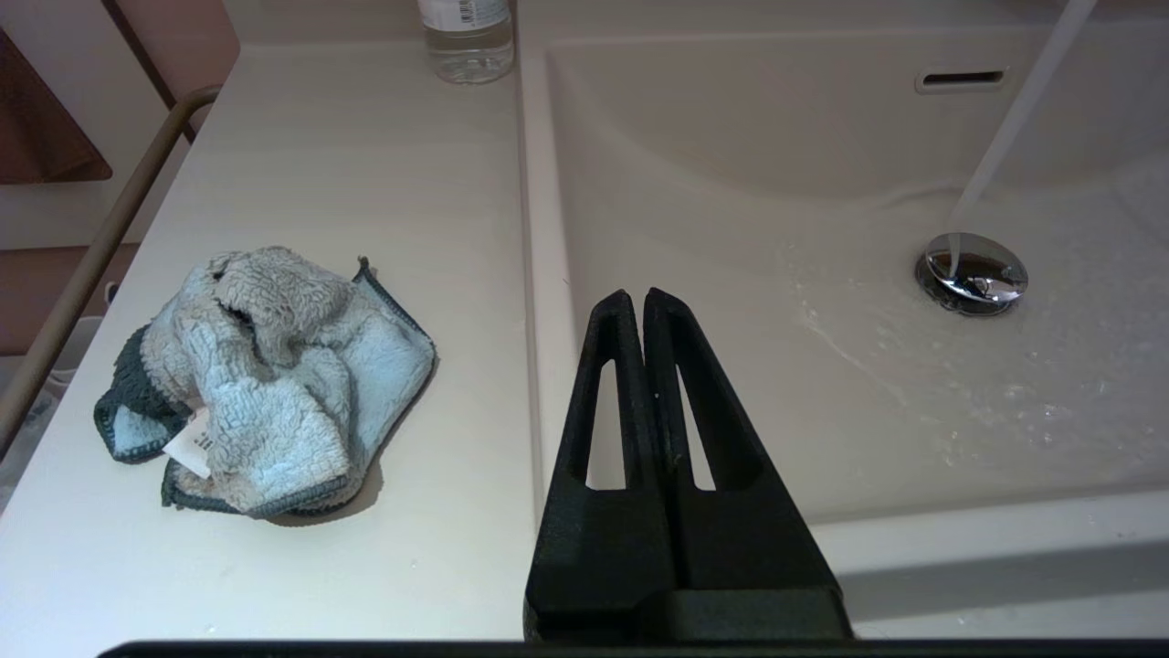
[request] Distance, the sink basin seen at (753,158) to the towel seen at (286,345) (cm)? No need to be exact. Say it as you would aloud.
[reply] thirty-four centimetres
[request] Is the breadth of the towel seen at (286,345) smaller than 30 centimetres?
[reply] yep
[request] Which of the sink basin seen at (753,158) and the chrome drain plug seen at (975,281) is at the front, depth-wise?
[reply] the chrome drain plug
